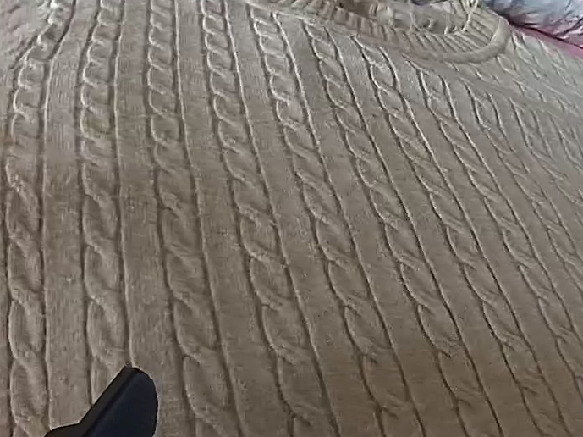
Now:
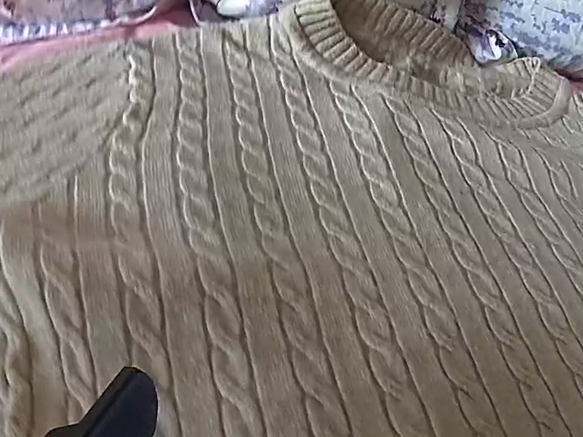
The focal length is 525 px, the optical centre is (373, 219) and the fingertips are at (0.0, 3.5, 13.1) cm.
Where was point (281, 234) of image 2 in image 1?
[174, 143]
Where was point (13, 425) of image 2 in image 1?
out of view
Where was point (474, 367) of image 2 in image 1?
[366, 286]
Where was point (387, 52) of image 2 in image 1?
out of view
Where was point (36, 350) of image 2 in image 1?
out of view
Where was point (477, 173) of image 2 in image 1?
[394, 98]
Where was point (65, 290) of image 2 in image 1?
out of view
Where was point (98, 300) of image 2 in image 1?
out of view
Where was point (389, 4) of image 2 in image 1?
out of view
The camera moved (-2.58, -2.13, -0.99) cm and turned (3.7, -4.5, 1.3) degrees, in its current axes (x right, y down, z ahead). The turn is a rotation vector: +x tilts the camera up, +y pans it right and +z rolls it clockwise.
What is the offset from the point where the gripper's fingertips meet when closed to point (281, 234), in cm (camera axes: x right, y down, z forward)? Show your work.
Same point in image 1: (174, 143)
Lens distortion: too large to triangulate
Depth ≈ 21.4 cm
Right of the camera = (x - centre x) * depth / focal length = (281 - 373) * 21.4 / 525 = -3.8 cm
Down from the camera = (y - centre y) * depth / focal length = (234 - 219) * 21.4 / 525 = 0.6 cm
Offset = (right, down, depth) - fingertips = (-3.8, 0.6, 21.4) - (0.0, 3.5, 13.1) = (-3.8, -2.9, 8.3) cm
Between the fingers? no
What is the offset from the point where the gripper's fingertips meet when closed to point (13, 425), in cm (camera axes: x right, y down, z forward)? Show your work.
Same point in image 1: out of view, so can't triangulate
Depth ≈ 12.4 cm
Right of the camera ≈ -11.1 cm
Down from the camera ≈ 6.3 cm
Offset = (right, down, depth) - fingertips = (-11.1, 6.3, 12.4) - (0.0, 3.5, 13.1) = (-11.1, 2.8, -0.7) cm
Between the fingers? no
